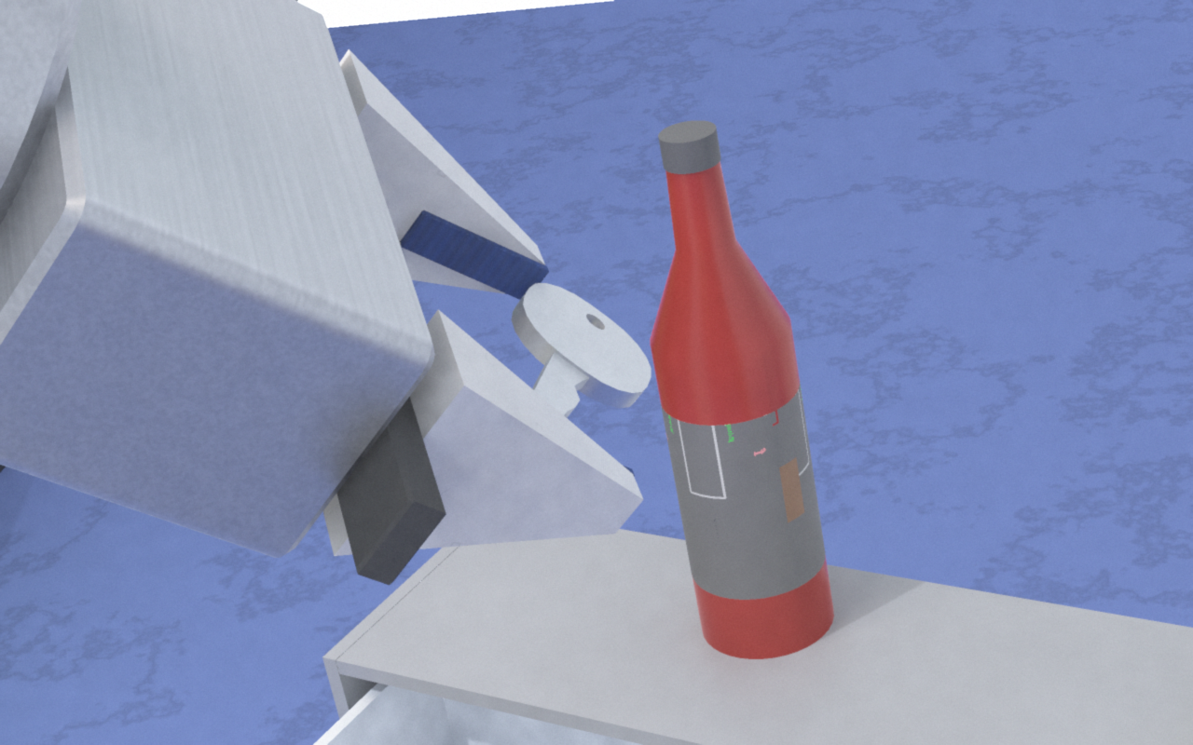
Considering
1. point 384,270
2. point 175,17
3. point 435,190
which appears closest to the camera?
point 384,270

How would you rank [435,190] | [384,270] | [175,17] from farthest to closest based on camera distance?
[435,190] > [175,17] > [384,270]

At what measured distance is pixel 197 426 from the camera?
28.2 centimetres

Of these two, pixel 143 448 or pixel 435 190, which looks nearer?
pixel 143 448

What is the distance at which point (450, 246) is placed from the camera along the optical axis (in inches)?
14.48

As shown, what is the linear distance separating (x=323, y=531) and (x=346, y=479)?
91.05 inches

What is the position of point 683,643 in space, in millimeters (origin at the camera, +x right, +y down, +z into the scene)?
(50, 154, 1240)

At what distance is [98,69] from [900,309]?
8.512ft

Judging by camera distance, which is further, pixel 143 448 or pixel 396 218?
pixel 396 218

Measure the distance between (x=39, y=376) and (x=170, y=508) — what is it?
28 mm

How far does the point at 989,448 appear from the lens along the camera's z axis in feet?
8.162

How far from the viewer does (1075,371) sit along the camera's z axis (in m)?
2.614

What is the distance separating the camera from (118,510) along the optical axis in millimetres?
2720

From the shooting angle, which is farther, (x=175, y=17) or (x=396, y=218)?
(x=396, y=218)

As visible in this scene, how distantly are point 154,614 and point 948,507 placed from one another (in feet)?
2.961

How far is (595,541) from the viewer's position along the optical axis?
135.6 cm

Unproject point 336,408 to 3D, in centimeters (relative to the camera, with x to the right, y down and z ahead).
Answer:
(-3.4, 0.5, 28.7)

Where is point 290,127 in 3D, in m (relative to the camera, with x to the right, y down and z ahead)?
(-0.044, -0.035, 0.313)

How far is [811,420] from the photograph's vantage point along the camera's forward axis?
2.619 meters

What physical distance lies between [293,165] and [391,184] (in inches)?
2.23

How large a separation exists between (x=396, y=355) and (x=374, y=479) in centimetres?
1.8

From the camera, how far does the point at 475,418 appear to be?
0.979ft

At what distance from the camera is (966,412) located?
2571 millimetres
